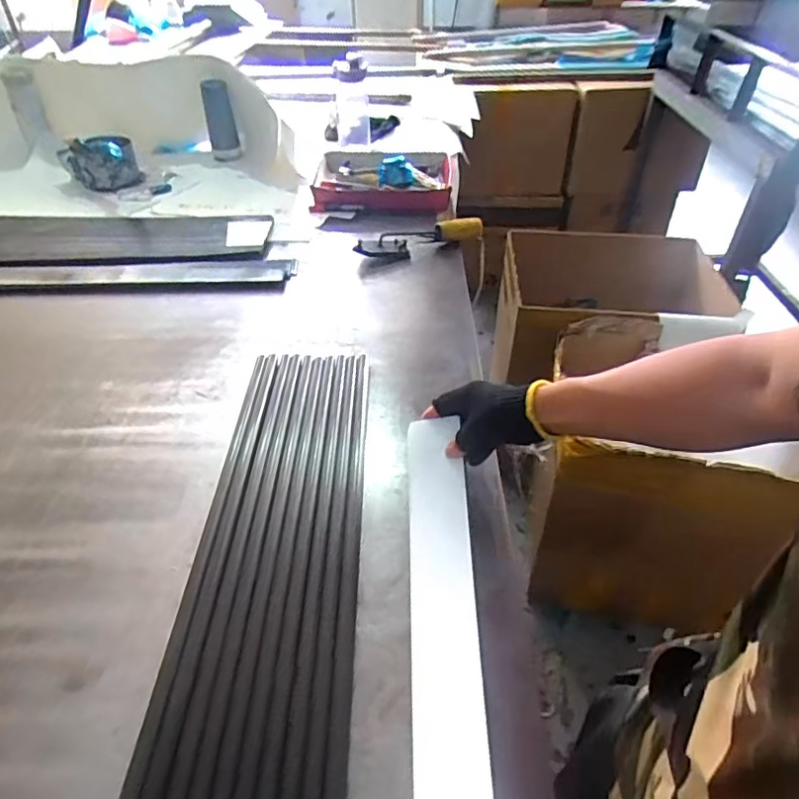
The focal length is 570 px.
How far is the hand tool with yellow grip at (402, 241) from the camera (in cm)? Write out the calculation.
Edges: (357, 253), (483, 226)
Physical size ≈ 25.5 cm
Size in pixels = √((483 - 357)² + (253 - 226)²) = 129 px
Depth = focal length × physical size / size in pixels = 570 × 25.5 / 129 = 112.7 cm
